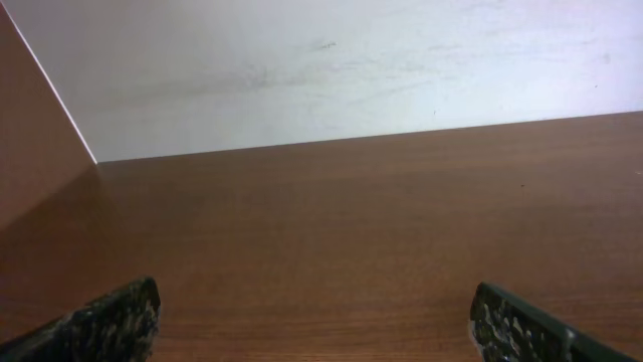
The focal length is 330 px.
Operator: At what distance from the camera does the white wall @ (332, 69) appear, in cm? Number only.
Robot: 56.3
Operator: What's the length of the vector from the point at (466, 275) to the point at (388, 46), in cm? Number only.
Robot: 38.8
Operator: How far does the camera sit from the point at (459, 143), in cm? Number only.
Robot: 54.0
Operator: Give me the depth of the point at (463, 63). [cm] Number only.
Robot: 54.2
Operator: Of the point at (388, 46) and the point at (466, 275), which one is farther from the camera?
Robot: point at (388, 46)
